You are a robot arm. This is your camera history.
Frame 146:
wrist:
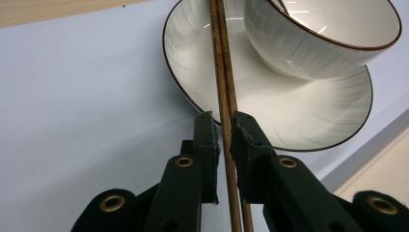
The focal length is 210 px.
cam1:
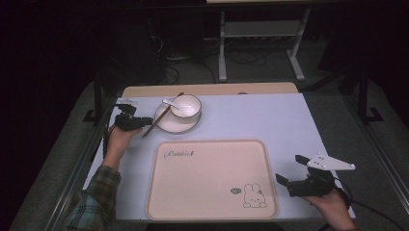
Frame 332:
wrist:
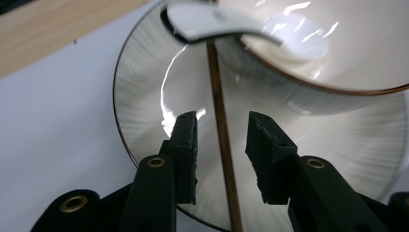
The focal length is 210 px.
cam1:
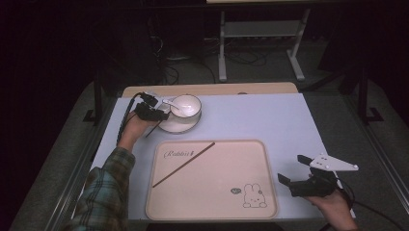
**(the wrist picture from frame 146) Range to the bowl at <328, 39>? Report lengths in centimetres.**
about 12.3cm

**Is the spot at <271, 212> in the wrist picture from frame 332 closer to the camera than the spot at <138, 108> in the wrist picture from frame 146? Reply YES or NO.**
YES

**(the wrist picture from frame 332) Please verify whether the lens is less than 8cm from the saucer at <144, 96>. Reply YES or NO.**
NO

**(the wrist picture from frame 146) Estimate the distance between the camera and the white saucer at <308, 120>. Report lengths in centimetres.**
about 17.3cm

